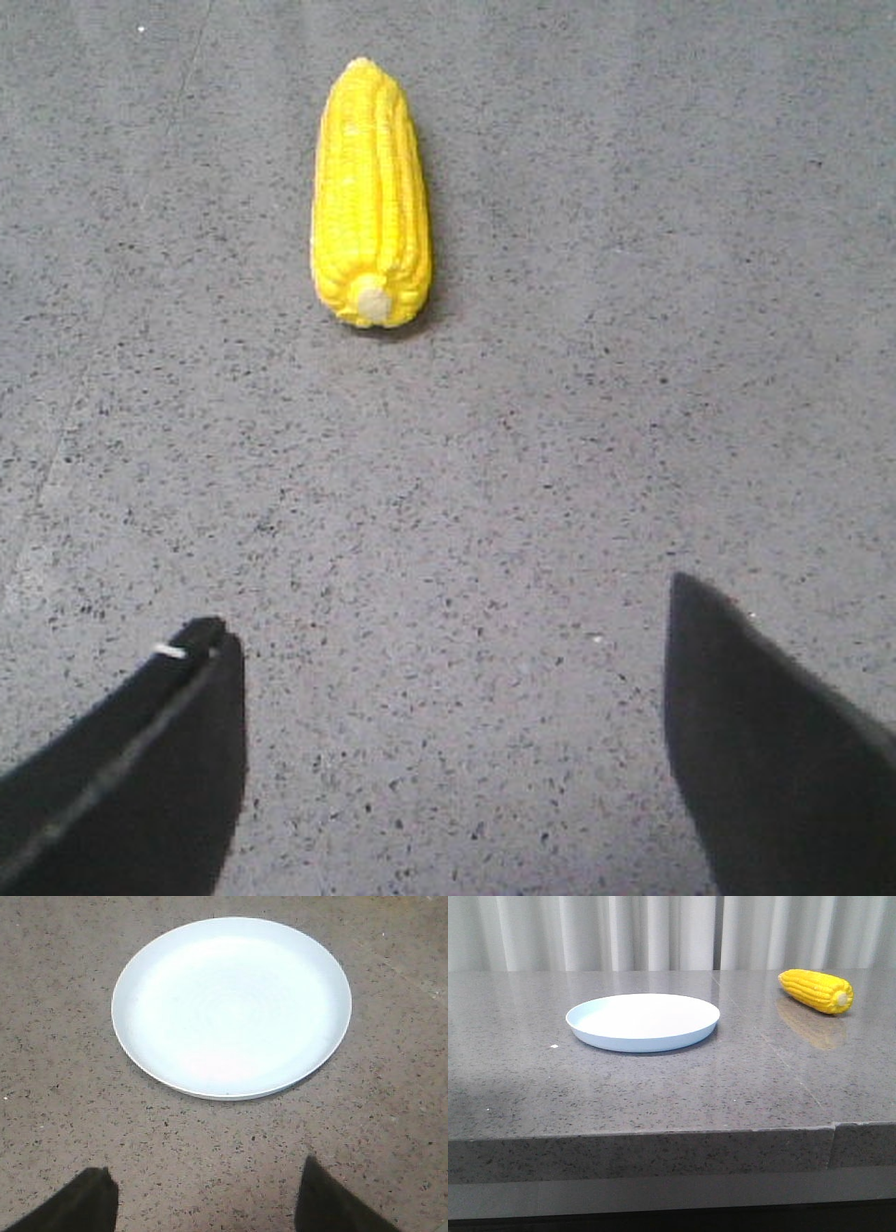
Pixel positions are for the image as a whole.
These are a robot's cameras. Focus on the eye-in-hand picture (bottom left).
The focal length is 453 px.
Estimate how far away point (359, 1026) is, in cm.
35.5
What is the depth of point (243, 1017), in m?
0.36
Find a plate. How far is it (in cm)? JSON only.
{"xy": [232, 1007], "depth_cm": 36.8}
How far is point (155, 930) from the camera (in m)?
0.43
